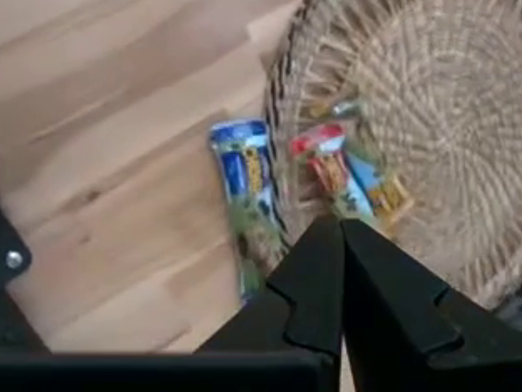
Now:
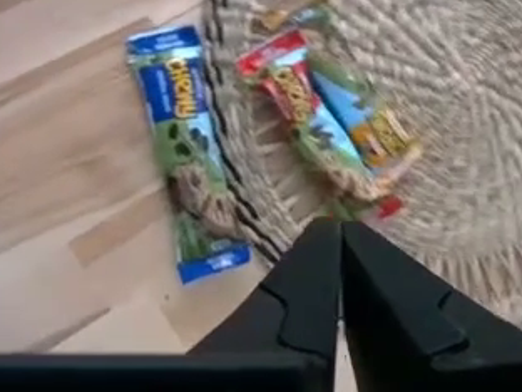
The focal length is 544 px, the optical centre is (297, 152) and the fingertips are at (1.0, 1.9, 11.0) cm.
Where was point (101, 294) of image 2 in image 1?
[185, 319]
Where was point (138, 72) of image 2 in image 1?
[219, 156]
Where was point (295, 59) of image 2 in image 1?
[335, 146]
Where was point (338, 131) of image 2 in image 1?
[360, 195]
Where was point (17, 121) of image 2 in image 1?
[129, 195]
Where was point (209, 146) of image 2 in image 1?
[269, 211]
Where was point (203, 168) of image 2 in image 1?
[265, 228]
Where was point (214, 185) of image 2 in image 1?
[273, 239]
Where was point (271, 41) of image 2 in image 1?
[317, 128]
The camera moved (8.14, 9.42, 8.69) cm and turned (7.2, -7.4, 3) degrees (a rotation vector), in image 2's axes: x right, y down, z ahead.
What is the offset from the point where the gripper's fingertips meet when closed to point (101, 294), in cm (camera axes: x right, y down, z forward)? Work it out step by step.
Match in image 1: (185, 319)
Lens distortion: small
Without the rotation = (185, 319) rotated by (-7.2, 7.4, -3) degrees = (264, 398)
Disparity in x = 264 − 101 = 163 px
Pixels from centre = 264 − 297 = -33 px
Depth = (focal length × move right − pixels from centre × move ahead) ÷ disparity = (544 × 8.14 − (-33) × 8.69) ÷ 163 = (4428.16 − (-286.77)) ÷ 163 = 4714.93 ÷ 163 = 28.9 cm
Right of the camera = (x − centre x) × depth ÷ focal length = (101 − 297) × 28.9 ÷ 544 = -10.4 cm
Down from the camera = (y − centre y) × depth ÷ focal length = (294 − 152) × 28.9 ÷ 544 = 7.5 cm
From the fingertips = (right, down, depth) − fingertips = (-10.4, 7.5, 28.9) − (1.0, 1.9, 11.0) = (-11.4, 5.6, 17.9) cm
Would the fingertips close on that exact spot? no
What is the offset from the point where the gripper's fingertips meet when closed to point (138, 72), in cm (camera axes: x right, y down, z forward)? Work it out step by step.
Match in image 1: (219, 156)
Lens distortion: small
Without the rotation = (219, 156) rotated by (-7.2, 7.4, -3) degrees = (292, 227)
Disparity in y = 227 − 72 = 155 px
Pixels from centre = 227 − 152 = 75 px
Depth = (focal length × move down − pixels from centre × move ahead) ÷ disparity = (544 × 9.42 − 75 × 8.69) ÷ 155 = (5124.48 − 651.75) ÷ 155 = 4472.73 ÷ 155 = 28.9 cm
Right of the camera = (x − centre x) × depth ÷ focal length = (138 − 297) × 28.9 ÷ 544 = -8.4 cm
Down from the camera = (y − centre y) × depth ÷ focal length = (72 − 152) × 28.9 ÷ 544 = -4.2 cm
From the fingertips = (right, down, depth) − fingertips = (-8.4, -4.2, 28.9) − (1.0, 1.9, 11.0) = (-9.4, -6.1, 17.9) cm
Would the fingertips close on that exact spot? no
